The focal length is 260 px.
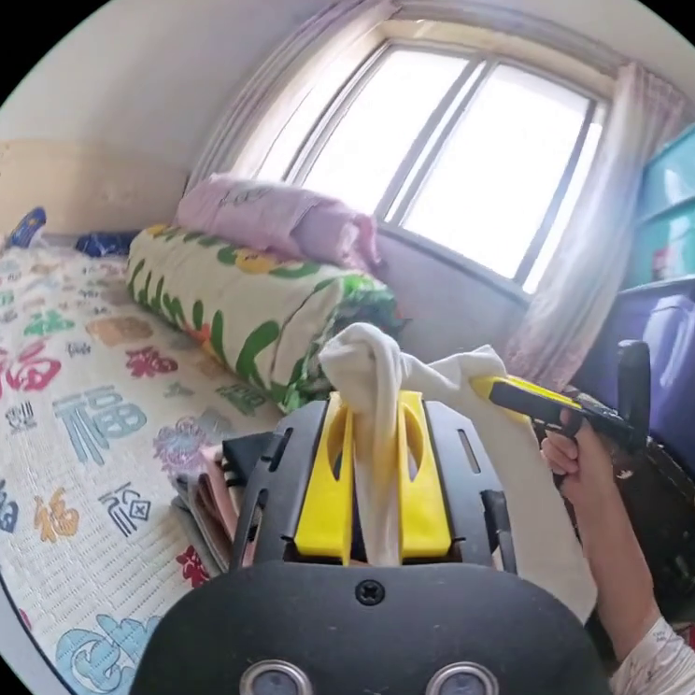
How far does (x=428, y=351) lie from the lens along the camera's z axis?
3.635ft

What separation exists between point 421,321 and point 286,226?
680mm

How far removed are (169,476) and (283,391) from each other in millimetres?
294

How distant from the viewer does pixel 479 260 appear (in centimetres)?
124.0

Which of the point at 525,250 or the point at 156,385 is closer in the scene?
the point at 156,385

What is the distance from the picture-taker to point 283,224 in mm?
726

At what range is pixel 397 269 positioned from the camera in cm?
115.8

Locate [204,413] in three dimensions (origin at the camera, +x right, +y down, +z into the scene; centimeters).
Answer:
(-31.8, 13.3, 51.9)

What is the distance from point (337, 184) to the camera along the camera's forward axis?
1.577m

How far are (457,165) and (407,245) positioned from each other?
2.170 ft

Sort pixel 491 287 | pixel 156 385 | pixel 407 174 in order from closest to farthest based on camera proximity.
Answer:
pixel 156 385, pixel 491 287, pixel 407 174

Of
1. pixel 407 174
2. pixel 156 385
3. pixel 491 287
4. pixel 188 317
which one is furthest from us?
pixel 407 174

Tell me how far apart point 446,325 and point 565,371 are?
1.702 ft

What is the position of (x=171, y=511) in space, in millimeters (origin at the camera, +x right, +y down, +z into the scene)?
(-268, 224, 287)

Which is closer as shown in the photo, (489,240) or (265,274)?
(265,274)

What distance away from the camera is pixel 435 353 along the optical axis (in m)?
1.095

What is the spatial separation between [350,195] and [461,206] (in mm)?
686

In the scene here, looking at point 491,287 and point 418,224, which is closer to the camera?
point 491,287

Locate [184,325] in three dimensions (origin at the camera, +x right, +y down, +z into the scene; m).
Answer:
(-0.489, -0.078, 0.714)

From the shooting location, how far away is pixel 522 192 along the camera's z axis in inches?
43.43

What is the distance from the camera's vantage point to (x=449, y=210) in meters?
1.286

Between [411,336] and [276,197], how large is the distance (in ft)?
2.518

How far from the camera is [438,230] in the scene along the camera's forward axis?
1.320 meters
